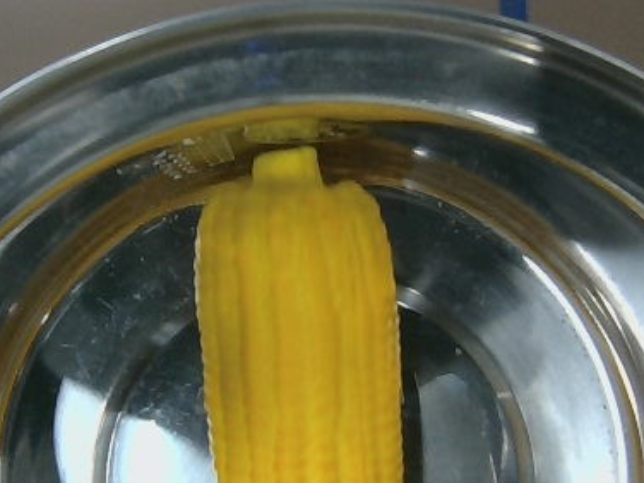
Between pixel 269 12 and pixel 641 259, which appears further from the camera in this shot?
pixel 641 259

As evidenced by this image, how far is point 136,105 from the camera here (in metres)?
0.155

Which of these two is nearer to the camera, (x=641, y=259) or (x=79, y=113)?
(x=79, y=113)

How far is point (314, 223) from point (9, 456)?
0.375ft

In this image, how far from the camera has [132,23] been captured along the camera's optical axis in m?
0.278

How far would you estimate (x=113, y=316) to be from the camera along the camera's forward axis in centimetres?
23.5

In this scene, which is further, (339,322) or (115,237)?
(115,237)

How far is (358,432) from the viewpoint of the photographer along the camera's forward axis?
18.8 cm

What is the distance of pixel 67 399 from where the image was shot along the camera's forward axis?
0.233 meters

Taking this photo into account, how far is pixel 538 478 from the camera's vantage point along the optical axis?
0.816 feet

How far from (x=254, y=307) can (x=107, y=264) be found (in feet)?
0.214

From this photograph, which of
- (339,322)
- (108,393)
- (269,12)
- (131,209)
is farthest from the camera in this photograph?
(108,393)

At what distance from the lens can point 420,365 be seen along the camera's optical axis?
0.253 m

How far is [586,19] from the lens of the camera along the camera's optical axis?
290mm

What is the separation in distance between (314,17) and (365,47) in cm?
1.1

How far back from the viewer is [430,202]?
0.227 metres

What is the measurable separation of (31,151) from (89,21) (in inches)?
5.51

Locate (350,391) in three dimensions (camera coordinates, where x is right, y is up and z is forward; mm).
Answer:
(7, -35, 187)

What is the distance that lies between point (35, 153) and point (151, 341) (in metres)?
0.104

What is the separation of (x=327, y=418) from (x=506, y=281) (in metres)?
0.079

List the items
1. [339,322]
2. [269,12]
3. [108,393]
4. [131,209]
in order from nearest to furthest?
1. [269,12]
2. [339,322]
3. [131,209]
4. [108,393]

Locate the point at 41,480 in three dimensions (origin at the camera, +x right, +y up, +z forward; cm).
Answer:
(-8.3, -7.1, 22.9)

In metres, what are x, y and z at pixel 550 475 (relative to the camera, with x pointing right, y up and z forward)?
(0.070, -0.072, 0.247)
